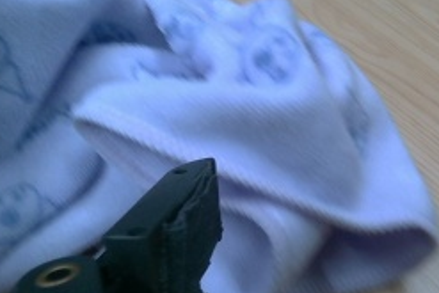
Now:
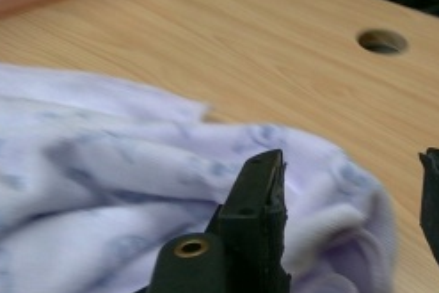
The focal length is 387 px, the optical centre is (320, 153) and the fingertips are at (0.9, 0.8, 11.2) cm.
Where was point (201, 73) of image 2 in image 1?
[355, 17]
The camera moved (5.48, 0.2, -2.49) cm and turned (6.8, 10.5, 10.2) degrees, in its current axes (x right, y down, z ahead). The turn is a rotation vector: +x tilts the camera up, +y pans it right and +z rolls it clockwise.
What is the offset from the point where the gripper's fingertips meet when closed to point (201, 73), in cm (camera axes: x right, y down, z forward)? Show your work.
Match in image 1: (355, 17)
Lens distortion: small
With the camera's turn undone = (355, 17) rotated by (-6.8, -10.5, -10.2) degrees = (264, 68)
Parallax in x = 264 − 201 = 63 px
Pixels from centre = 264 − 320 = -56 px
Depth = (focal length × move right − pixels from centre × move ahead) ÷ parallax = (387 × 5.48 − (-56) × (-2.49)) ÷ 63 = (2120.76 − 139.44) ÷ 63 = 1981.32 ÷ 63 = 31.4 cm
Right of the camera = (x − centre x) × depth ÷ focal length = (201 − 320) × 31.4 ÷ 387 = -9.7 cm
Down from the camera = (y − centre y) × depth ÷ focal length = (73 − 153) × 31.4 ÷ 387 = -6.5 cm
Offset = (right, down, depth) − fingertips = (-9.7, -6.5, 31.4) − (0.9, 0.8, 11.2) = (-10.6, -7.3, 20.2) cm
Between the fingers? no
